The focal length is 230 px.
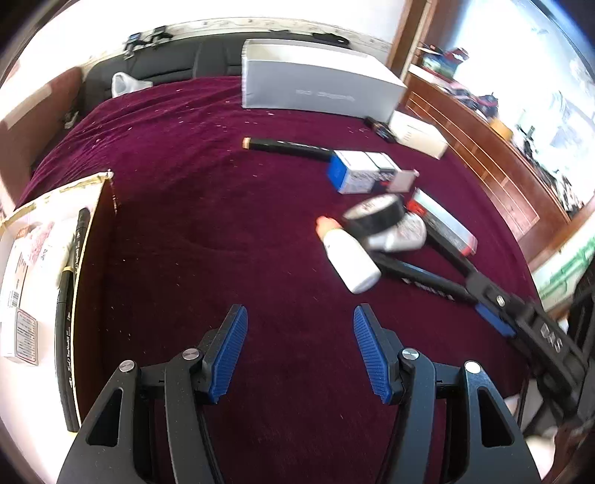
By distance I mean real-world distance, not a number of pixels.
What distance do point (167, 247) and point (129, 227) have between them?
0.176 ft

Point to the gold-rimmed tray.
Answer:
[76,267]

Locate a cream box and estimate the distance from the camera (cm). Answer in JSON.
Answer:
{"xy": [418, 136], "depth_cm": 33.0}

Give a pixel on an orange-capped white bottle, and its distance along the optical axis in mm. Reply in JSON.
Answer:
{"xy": [347, 259], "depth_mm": 162}

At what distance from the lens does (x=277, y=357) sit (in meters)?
0.140

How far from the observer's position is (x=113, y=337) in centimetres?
11.9

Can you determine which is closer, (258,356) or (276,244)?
(258,356)

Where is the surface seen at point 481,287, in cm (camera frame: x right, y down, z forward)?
(14.3, 2.8, 13.4)

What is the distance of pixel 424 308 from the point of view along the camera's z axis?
178 mm

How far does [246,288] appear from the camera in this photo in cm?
16.3

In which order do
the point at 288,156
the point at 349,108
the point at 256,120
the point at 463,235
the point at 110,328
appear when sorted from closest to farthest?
the point at 110,328, the point at 463,235, the point at 288,156, the point at 256,120, the point at 349,108

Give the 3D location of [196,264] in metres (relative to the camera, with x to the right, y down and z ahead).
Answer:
(-0.080, 0.010, 0.166)

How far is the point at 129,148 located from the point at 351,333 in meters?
0.360

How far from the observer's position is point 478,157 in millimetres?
661

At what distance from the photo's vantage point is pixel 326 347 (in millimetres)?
148

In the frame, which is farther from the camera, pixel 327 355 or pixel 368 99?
pixel 368 99

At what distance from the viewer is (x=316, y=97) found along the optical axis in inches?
12.70

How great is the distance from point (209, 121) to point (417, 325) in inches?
14.81

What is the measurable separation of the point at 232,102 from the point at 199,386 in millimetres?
423

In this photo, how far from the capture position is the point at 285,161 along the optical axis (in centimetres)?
25.4

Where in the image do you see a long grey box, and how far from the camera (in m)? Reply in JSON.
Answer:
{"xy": [317, 86], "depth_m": 0.302}
